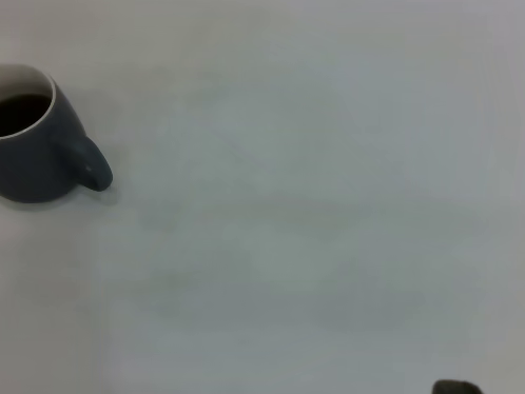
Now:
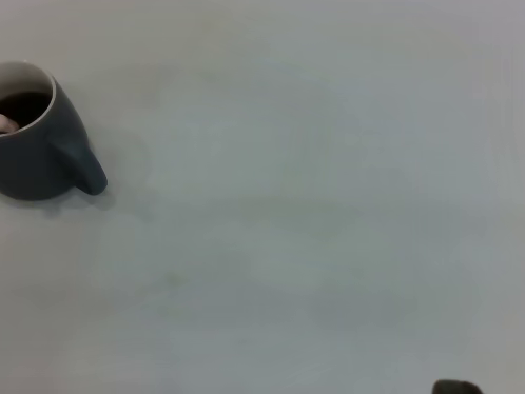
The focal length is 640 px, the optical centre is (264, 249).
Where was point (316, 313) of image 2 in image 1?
[316, 313]
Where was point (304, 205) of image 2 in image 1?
[304, 206]
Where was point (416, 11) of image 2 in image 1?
[416, 10]
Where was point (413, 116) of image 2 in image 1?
[413, 116]
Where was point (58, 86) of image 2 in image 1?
[58, 89]
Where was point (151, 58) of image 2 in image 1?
[150, 59]
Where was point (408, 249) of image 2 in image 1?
[408, 248]
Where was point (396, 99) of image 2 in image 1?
[396, 99]
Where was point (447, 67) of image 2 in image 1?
[446, 67]
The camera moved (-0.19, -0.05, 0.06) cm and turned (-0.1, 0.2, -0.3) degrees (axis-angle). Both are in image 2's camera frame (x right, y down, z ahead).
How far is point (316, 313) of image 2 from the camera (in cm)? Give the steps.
Match in image 1: (316, 313)
Lens distortion: small
Corrected for the turn = (316, 313) rotated by (0.1, -0.2, 0.3) degrees = (313, 312)
Parallax in x = 313 - 316 = -3 px, too small to triangulate
Estimated depth ≈ 51.3 cm
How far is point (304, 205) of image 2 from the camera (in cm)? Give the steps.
Match in image 1: (304, 206)
Lens distortion: small
Corrected for the turn = (304, 206) rotated by (0.1, -0.2, 0.3) degrees = (302, 205)
Parallax in x = 302 - 304 = -2 px, too small to triangulate
Estimated depth ≈ 56.5 cm
